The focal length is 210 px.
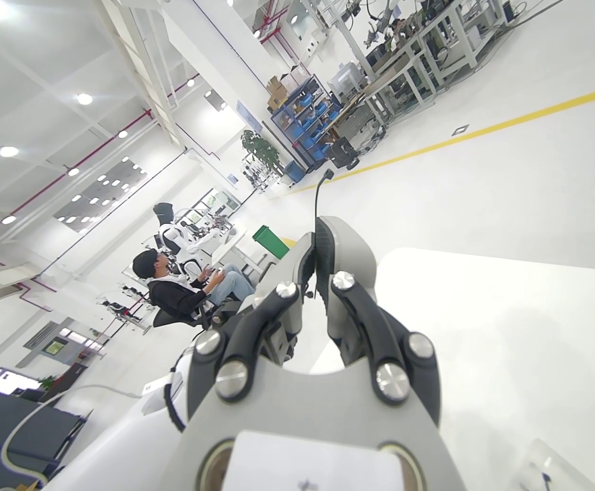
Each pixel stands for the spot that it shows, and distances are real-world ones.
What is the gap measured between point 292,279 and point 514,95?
8.920 ft

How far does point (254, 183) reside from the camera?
20.403 ft

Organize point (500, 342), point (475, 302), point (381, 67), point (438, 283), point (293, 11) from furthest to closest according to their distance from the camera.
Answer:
point (293, 11), point (381, 67), point (438, 283), point (475, 302), point (500, 342)

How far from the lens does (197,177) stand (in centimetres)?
633.5

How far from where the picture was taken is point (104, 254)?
5662 mm

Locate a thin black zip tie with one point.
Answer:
[329,174]

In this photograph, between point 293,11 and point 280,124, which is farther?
point 293,11

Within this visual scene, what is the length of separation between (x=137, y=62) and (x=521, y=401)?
6.581 metres

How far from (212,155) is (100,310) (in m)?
4.694

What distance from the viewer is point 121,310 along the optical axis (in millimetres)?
5230

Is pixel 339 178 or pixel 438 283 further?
pixel 339 178

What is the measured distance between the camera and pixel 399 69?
8.926ft

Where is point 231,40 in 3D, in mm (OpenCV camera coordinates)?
(-1191, -3775, 3720)

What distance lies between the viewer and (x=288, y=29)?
5161 millimetres

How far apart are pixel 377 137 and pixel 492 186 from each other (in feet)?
8.627

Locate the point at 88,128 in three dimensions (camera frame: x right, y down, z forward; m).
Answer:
(-4.612, -2.630, 4.919)

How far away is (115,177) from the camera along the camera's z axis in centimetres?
580.2

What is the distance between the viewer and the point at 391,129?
323.8cm
